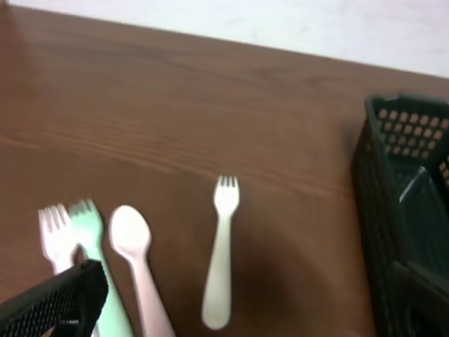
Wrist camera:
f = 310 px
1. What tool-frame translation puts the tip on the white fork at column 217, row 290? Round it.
It's 0.02 meters to the left, 0.13 meters down and 0.11 meters forward.
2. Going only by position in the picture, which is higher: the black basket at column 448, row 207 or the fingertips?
The black basket at column 448, row 207 is higher in the picture.
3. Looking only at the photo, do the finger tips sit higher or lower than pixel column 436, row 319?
The finger tips are higher in the photo.
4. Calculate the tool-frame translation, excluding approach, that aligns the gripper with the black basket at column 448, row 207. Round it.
The sideways and vertical offset from the gripper's axis to the black basket at column 448, row 207 is 0.23 meters to the right and 0.11 meters down.
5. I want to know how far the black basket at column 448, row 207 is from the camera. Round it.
That's 0.34 meters.
